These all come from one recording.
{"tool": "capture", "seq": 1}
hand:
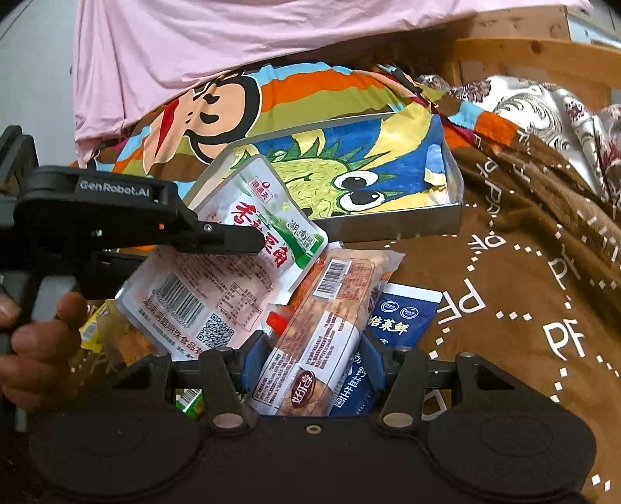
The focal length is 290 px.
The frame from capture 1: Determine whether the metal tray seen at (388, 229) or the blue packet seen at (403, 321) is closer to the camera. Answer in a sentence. Comparing the metal tray seen at (388, 229) with the blue packet seen at (403, 321), the nearer to the camera is the blue packet.
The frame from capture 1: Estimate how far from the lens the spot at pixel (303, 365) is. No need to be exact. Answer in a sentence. The spot at pixel (303, 365) appears at a camera distance of 123 mm.
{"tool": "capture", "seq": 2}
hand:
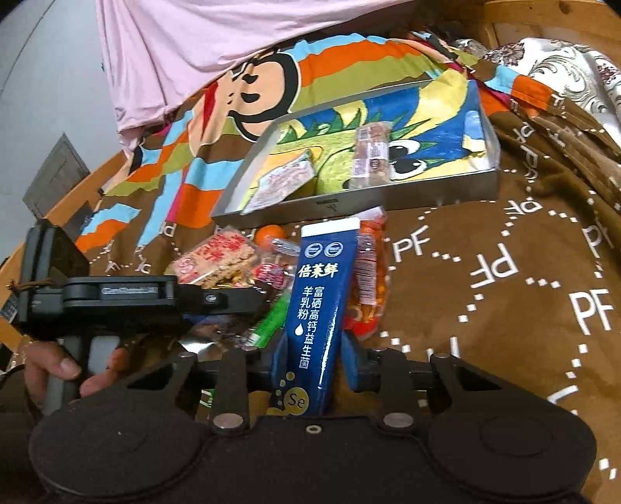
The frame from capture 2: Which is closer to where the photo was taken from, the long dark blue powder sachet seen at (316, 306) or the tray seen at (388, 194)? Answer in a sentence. From the camera's viewpoint, the closer of the long dark blue powder sachet seen at (316, 306) and the tray seen at (388, 194) is the long dark blue powder sachet.
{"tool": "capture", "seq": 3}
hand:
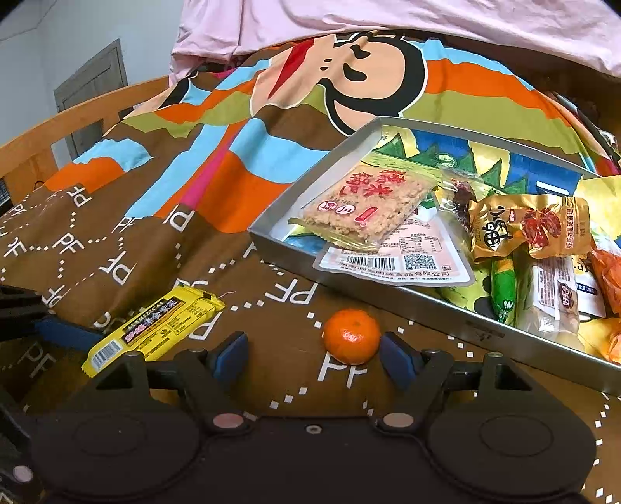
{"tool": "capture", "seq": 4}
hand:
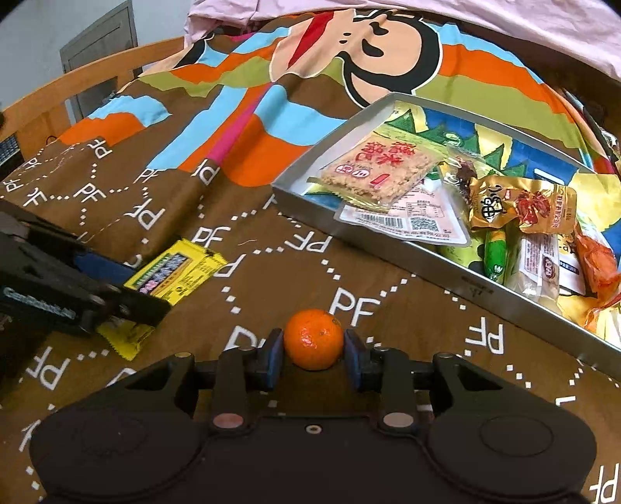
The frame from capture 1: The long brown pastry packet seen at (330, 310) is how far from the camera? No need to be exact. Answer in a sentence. As far as I can tell, the long brown pastry packet seen at (330, 310) is 144 mm from the camera.
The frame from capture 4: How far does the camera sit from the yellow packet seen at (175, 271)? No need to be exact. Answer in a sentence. The distance between the lens and the yellow packet seen at (175, 271) is 193 mm.
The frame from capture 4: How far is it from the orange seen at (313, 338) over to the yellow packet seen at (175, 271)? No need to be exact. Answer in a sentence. distance from the orange seen at (313, 338) to the yellow packet seen at (175, 271) is roughly 121 mm
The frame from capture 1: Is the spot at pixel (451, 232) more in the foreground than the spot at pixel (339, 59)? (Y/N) Y
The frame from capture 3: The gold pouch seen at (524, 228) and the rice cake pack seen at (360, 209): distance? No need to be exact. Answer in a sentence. The segment joining the gold pouch seen at (524, 228) and the rice cake pack seen at (360, 209) has a length of 123 mm.
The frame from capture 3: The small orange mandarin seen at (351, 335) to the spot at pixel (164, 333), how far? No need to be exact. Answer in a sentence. The spot at pixel (164, 333) lies at a distance from the small orange mandarin seen at (351, 335) of about 118 mm.
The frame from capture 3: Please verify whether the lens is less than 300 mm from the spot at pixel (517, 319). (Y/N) Y
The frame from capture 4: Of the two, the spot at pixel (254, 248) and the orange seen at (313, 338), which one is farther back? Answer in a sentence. Checking the spot at pixel (254, 248) against the orange seen at (313, 338), the farther from the camera turns out to be the spot at pixel (254, 248).
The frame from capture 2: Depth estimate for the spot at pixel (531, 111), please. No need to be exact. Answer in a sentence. The scene depth at the spot at pixel (531, 111) is 217 mm.
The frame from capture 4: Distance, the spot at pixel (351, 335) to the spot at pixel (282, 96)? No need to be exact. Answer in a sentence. Measured in 3D, the distance from the spot at pixel (351, 335) to the spot at pixel (282, 96) is 290 mm.
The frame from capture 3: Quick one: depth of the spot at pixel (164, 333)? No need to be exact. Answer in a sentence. The distance between the lens and the spot at pixel (164, 333) is 169 mm.
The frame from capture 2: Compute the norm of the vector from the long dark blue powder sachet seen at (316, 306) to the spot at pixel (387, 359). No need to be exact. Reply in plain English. Straight-line distance, the long dark blue powder sachet seen at (316, 306) to the spot at pixel (387, 359): 64 mm.
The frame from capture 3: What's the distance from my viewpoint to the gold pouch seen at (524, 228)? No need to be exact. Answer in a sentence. The distance between the lens and the gold pouch seen at (524, 228) is 161 mm.
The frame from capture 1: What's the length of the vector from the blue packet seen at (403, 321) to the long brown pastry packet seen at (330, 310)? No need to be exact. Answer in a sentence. The 3D distance between the blue packet seen at (403, 321) and the long brown pastry packet seen at (330, 310) comes to 54 mm.
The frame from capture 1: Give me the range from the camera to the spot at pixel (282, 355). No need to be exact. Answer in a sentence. From the lens, the spot at pixel (282, 355) is about 129 mm away.
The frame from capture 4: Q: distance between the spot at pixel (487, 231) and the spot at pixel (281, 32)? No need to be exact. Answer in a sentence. distance from the spot at pixel (487, 231) to the spot at pixel (281, 32) is roughly 521 mm
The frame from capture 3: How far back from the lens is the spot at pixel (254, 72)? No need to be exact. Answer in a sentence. The range from the camera to the spot at pixel (254, 72) is 463 mm.
